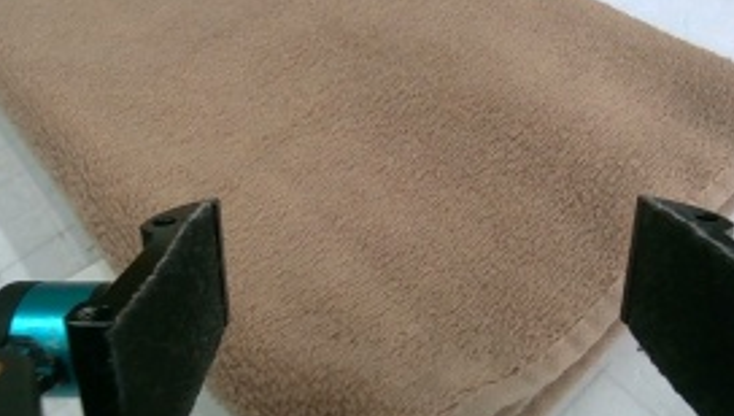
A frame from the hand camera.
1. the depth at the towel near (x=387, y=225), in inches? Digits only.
6.5
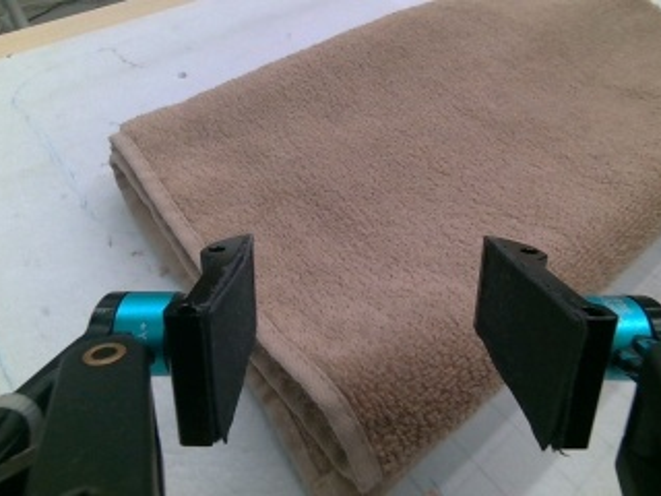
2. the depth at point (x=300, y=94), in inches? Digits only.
8.5
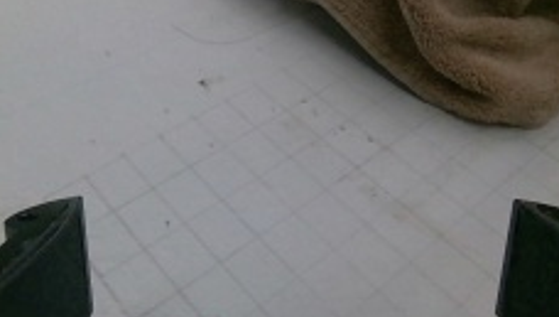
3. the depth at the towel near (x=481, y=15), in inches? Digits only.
10.6
